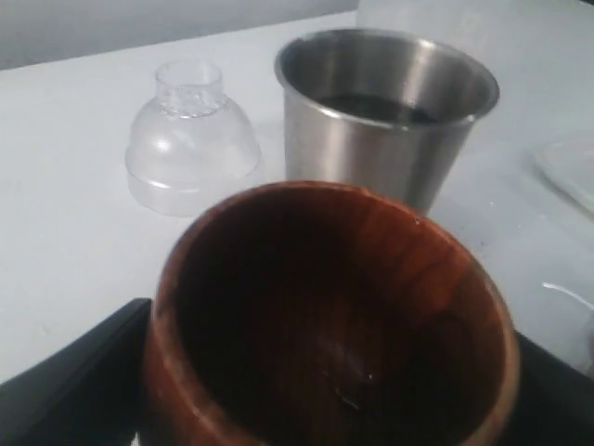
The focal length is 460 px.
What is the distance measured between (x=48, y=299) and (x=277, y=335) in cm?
15.8

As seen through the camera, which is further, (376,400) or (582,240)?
(582,240)

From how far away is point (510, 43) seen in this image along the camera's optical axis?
0.554 m

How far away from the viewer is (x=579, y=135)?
392mm

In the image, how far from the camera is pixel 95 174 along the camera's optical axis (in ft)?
1.023

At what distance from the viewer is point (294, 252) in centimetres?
11.7

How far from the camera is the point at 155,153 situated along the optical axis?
0.885ft

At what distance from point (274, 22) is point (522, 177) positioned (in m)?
0.400

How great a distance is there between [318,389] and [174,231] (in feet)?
0.557

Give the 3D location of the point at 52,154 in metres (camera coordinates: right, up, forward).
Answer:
(-0.172, 0.034, 0.326)

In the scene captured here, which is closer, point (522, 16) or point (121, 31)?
point (121, 31)

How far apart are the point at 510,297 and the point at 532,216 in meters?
0.080

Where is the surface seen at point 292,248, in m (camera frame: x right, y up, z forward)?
(-0.001, -0.012, 0.116)

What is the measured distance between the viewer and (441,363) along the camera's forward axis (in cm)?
10.4

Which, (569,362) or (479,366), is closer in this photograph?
(479,366)

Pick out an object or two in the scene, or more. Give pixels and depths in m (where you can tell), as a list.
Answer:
- wooden cup (325,326): 0.129 m
- steel tumbler (384,121)
- clear domed cap (191,140)

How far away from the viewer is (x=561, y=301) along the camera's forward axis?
0.253m

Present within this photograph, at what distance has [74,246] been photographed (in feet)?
0.853
